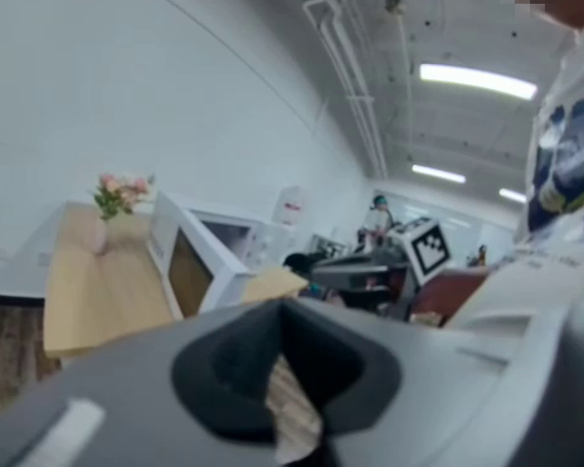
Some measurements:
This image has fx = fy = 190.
The spot at 418,112 is at a depth of 302 centimetres.
The distance between the camera and the spot at 229,259 comes out to 28 centimetres.
The camera sees the spot at 380,188 at a depth of 563 centimetres.
Measured from the camera, the spot at 344,223 sits behind the spot at 111,164 by 417 centimetres.
In the real scene, the spot at 380,188 and the spot at 229,259 are separated by 625 centimetres, point to point.
Of the spot at 183,229 and the spot at 375,163, the more remote from the camera is the spot at 375,163.
In the real scene, the spot at 111,164 and the spot at 418,112 are separated by 474 centimetres, point to point.
